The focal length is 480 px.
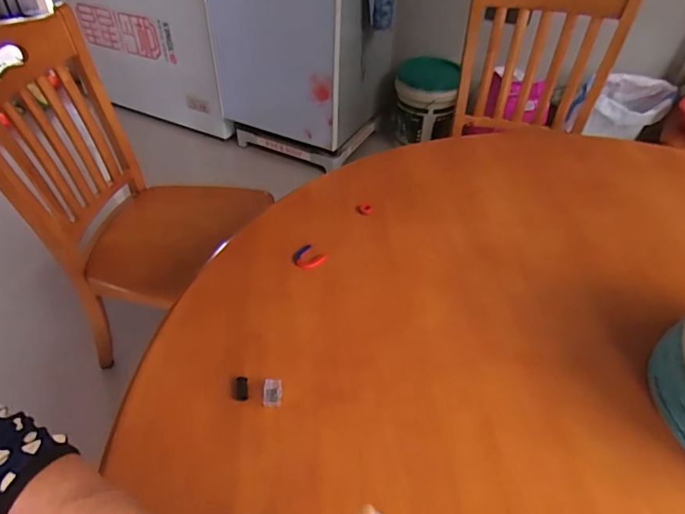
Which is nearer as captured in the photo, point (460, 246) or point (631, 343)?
point (631, 343)

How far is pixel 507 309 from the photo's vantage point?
661 millimetres

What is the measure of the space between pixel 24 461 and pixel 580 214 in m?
0.796

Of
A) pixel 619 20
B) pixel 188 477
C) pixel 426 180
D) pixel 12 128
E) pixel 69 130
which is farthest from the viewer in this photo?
pixel 619 20

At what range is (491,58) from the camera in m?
1.414

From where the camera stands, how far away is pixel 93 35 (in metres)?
2.242

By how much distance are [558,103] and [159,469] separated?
5.104ft

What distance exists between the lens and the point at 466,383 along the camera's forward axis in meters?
0.571

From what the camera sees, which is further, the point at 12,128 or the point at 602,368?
the point at 12,128

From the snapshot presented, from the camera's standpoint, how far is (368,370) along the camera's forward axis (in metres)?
0.575

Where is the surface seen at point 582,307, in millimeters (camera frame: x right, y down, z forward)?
(316, 66, 665)

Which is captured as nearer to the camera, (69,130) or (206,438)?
(206,438)

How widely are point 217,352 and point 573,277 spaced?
0.500m

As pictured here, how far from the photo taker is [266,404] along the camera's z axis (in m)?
0.536

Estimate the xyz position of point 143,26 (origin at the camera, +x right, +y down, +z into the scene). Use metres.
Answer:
(-0.863, -1.001, 2.050)

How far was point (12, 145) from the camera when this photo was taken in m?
0.964

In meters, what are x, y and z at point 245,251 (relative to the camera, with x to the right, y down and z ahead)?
(-0.151, -0.009, 0.745)

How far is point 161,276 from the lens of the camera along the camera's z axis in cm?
110.8

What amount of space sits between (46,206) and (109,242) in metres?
0.207

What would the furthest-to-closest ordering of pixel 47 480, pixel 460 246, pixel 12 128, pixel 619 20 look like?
pixel 619 20 > pixel 12 128 > pixel 460 246 > pixel 47 480

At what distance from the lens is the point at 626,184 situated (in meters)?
0.845

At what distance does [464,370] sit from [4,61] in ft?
3.548

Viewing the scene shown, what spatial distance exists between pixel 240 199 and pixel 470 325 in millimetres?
805
